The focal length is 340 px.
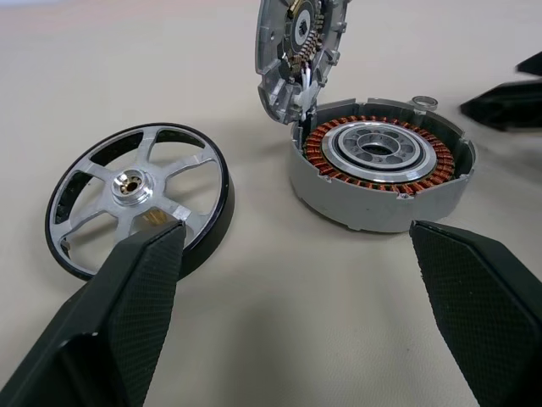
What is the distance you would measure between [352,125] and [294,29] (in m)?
0.063

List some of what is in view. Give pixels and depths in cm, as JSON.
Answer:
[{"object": "spoked rotor", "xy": [139, 196], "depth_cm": 13.9}, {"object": "motor housing", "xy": [378, 160], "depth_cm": 16.6}, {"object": "grey lid", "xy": [297, 50], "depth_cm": 16.5}]

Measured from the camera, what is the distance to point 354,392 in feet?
0.357

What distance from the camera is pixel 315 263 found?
0.149 metres

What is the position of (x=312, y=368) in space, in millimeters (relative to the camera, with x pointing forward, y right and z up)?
(115, 15, -57)

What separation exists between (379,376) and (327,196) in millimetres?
77

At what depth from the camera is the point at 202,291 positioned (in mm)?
140

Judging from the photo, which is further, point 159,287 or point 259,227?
point 259,227

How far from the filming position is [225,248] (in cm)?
15.8

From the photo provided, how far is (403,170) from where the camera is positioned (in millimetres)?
161

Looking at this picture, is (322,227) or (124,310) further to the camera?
(322,227)

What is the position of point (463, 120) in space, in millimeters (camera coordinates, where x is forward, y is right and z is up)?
(236, 139, 60)

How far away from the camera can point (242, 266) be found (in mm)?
149

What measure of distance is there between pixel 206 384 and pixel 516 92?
0.726 ft

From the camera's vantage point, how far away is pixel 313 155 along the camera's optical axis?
0.571ft

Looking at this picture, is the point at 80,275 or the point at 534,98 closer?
the point at 80,275

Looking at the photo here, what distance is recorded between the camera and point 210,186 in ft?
0.614
